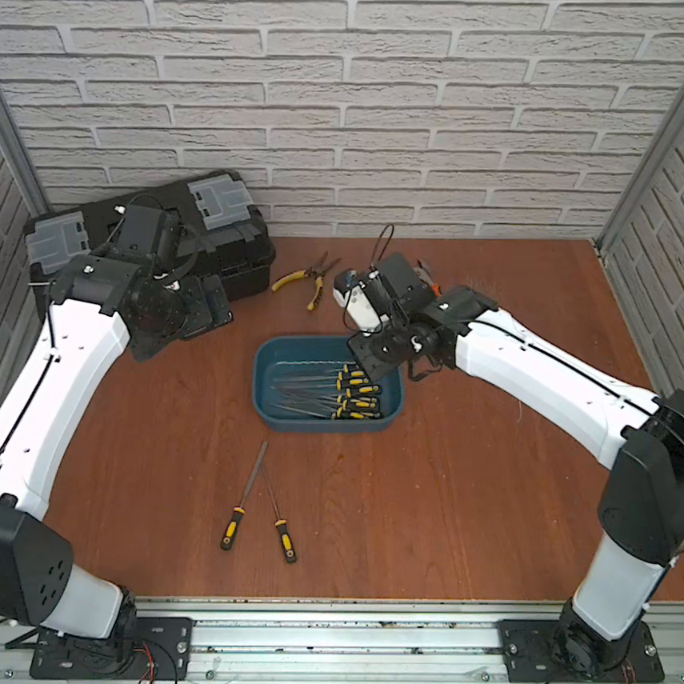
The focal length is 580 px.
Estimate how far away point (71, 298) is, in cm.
52.0
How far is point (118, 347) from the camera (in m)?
0.53
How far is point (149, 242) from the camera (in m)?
0.60
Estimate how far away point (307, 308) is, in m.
1.11
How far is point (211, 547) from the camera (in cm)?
84.0
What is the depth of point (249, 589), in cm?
80.8
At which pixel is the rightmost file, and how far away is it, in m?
(350, 396), 0.981 m
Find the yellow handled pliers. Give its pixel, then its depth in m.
(318, 269), 1.169 m
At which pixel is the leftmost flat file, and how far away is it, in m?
(230, 534), 0.838 m
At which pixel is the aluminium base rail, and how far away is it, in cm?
(282, 670), 74.4 cm
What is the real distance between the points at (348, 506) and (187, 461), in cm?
26.3
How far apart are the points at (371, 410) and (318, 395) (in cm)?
9.9
